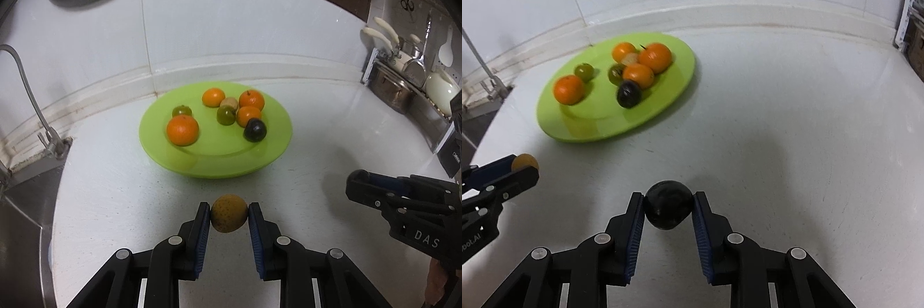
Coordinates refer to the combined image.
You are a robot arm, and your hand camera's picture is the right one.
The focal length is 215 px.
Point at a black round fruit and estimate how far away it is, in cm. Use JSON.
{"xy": [668, 209], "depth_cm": 10.8}
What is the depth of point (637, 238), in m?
0.091
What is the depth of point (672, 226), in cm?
10.9
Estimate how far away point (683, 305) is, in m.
0.115
